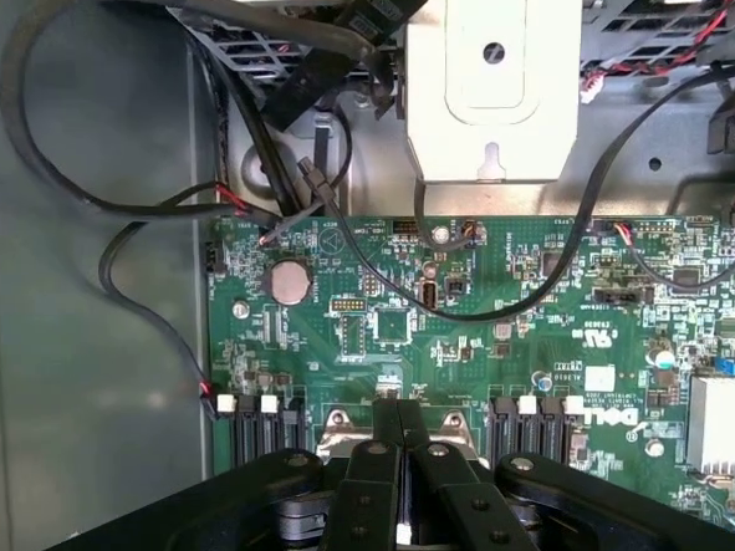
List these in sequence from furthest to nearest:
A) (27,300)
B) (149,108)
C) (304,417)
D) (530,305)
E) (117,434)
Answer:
(304,417) > (530,305) > (149,108) > (117,434) > (27,300)

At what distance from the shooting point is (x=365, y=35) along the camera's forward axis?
141 mm

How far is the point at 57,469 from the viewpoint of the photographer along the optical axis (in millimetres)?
133

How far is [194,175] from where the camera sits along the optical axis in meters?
0.224

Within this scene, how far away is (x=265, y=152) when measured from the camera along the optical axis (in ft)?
0.759

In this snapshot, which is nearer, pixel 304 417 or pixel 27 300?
pixel 27 300

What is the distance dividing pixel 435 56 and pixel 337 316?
0.130m

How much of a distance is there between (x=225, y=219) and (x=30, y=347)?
0.121 m

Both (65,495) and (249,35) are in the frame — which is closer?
(65,495)

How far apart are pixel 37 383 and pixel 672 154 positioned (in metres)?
0.268

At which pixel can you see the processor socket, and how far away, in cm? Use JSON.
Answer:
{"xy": [335, 427], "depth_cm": 23.7}

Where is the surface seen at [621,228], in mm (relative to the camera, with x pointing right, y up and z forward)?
(106, 20, 205)

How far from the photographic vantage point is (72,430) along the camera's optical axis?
0.140 metres

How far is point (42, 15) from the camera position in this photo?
116 mm

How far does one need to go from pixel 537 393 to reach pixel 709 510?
99 mm

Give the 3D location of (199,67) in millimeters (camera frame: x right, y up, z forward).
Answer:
(-78, 96, 224)

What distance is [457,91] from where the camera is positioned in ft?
0.457

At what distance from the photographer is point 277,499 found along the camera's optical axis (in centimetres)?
9.5
